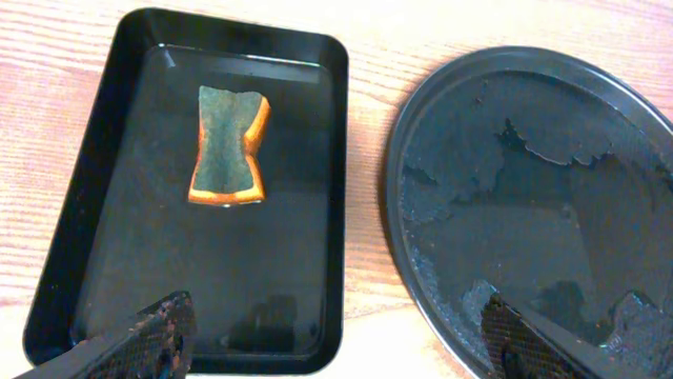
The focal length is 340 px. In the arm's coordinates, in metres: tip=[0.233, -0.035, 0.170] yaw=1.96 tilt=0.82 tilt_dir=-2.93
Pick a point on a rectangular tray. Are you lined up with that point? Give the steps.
Rectangular tray: at (116, 158)
Spot straight below the gripper: (292, 313)
Offset right in the picture ≈ -0.148 m
Offset up in the picture ≈ 0.114 m
Picture right, in the arm's axes = (cos(yaw), sin(yaw)) = (cos(1.96), sin(1.96)) = (-0.379, 0.925)
Picture up, in the arm's axes = (-sin(yaw), cos(yaw)) = (-0.925, -0.379)
Move = offset right · picture right + offset up · picture up = -0.148 · (-0.379, 0.925) + 0.114 · (-0.925, -0.379) = (-0.049, -0.180) m
New position = tip + move = (0.233, -0.035) + (-0.049, -0.180) = (0.184, -0.215) m
Length of the move = √((-0.049)² + (-0.180)²) = 0.187 m
Lined up (within 0.02 m)? 0.187 ≥ 0.02, so no
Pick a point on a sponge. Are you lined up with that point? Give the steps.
Sponge: at (228, 147)
Spot straight below the gripper: (292, 313)
Offset right in the picture ≈ -0.058 m
Offset up in the picture ≈ 0.119 m
Picture right, in the arm's axes = (cos(yaw), sin(yaw)) = (cos(1.96), sin(1.96)) = (-0.379, 0.925)
Picture up, in the arm's axes = (-sin(yaw), cos(yaw)) = (-0.925, -0.379)
Move = offset right · picture right + offset up · picture up = -0.058 · (-0.379, 0.925) + 0.119 · (-0.925, -0.379) = (-0.088, -0.099) m
New position = tip + move = (0.233, -0.035) + (-0.088, -0.099) = (0.145, -0.134) m
Length of the move = √((-0.088)² + (-0.099)²) = 0.132 m
Lined up (within 0.02 m)? 0.132 ≥ 0.02, so no
